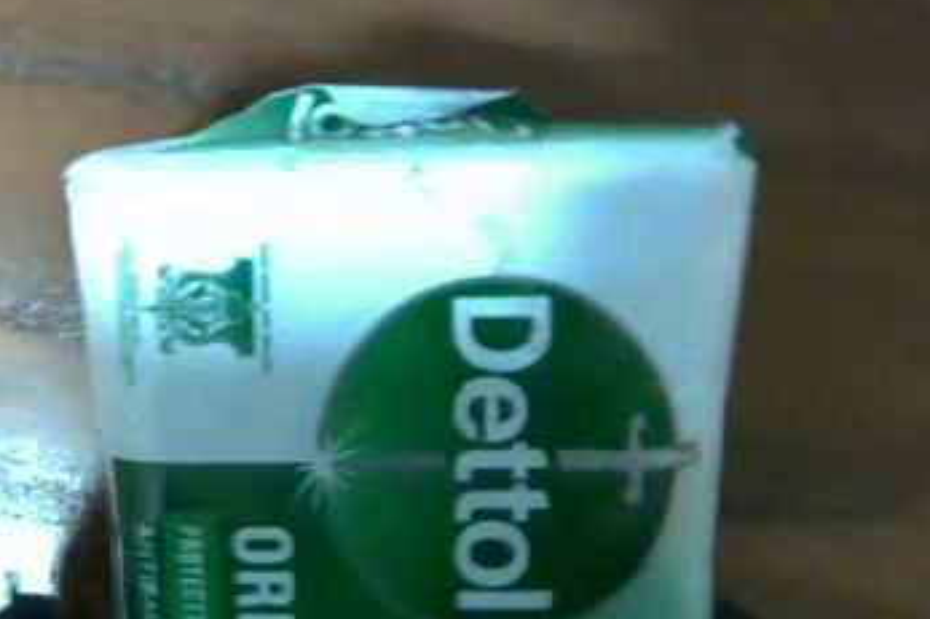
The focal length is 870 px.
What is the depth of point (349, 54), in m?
0.09
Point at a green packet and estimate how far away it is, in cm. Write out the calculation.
Position in the image: (408, 274)
Endpoints: (108, 460), (716, 460)
Size in the image = 716 - 108 = 608 px
True size ≈ 5.0 cm
Depth = focal length × true size / size in the image = 870 × 5.0 / 608 = 7.2 cm
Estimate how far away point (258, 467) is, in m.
0.07
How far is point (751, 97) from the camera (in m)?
0.09
